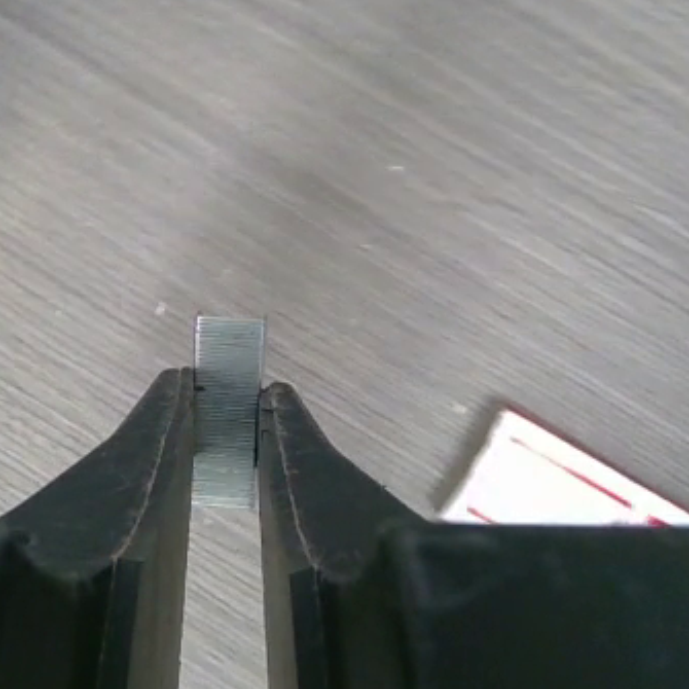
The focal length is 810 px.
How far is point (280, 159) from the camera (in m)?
0.248
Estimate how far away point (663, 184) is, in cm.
24.1
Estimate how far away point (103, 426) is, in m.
0.256
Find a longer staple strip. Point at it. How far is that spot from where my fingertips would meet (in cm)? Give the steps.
Where the fingertips would meet: pixel (224, 399), depth: about 14.9 cm
Longer staple strip: pixel (229, 344), depth: about 14.6 cm
Forward = object depth - fingertip depth = 14.6 - 14.9 = -0.3 cm
Right of the fingertips: about 0.1 cm
Down from the fingertips: about -1.0 cm
Straight-line distance = sqrt(forward^2 + right^2 + down^2) = sqrt((-0.3)^2 + 0.1^2 + (-1.0)^2) = 1.0 cm
